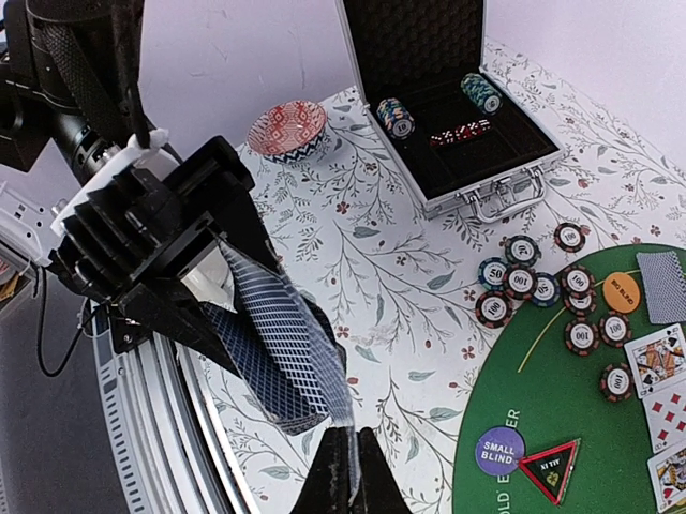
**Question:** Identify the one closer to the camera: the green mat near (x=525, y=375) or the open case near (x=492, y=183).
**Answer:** green mat

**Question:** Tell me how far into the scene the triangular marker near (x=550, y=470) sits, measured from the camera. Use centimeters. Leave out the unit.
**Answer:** 26.0

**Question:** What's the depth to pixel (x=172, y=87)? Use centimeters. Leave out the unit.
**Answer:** 50.8

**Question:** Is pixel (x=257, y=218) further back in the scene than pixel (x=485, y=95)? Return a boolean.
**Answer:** False

